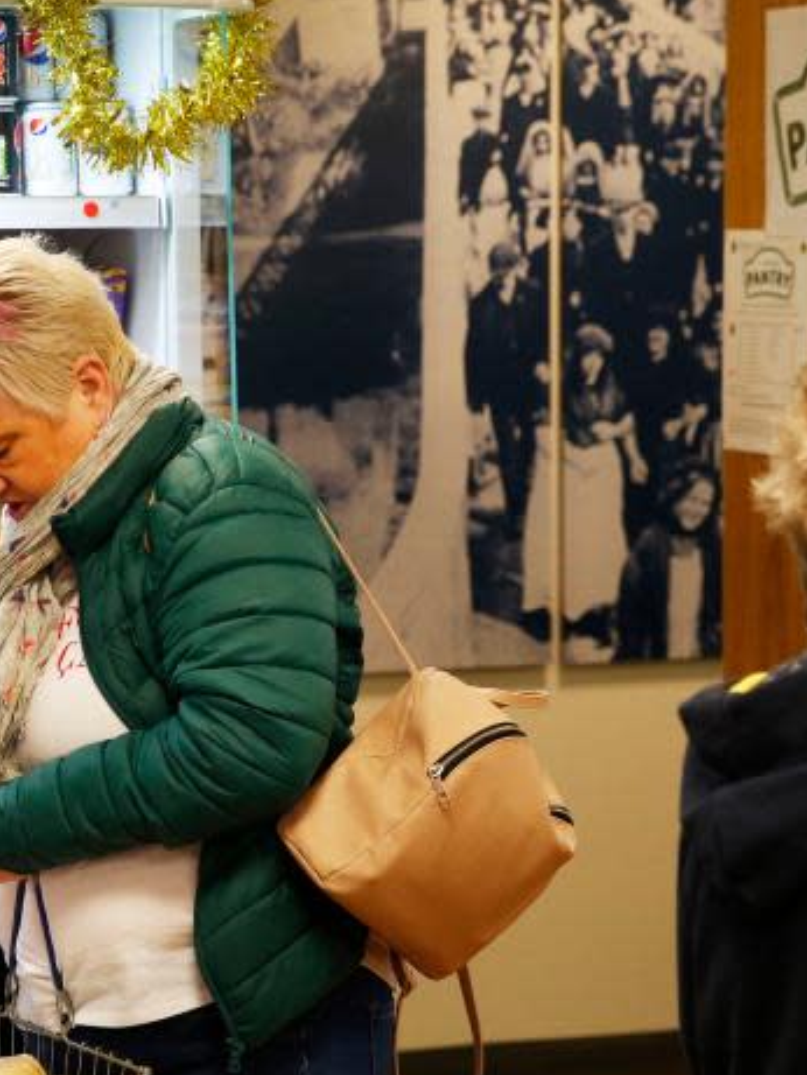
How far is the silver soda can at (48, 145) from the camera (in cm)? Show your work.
Opposite edges: (45, 101), (49, 196)
Physical size ≈ 16.5 cm
Size in pixels = sqrt((49 - 45)^2 + (196 - 101)^2) = 95 px
Focal length ≈ 2340 px
Distance from the camera = focal length * physical size / size in pixels = 2340 * 16.5 / 95 = 406.4 cm
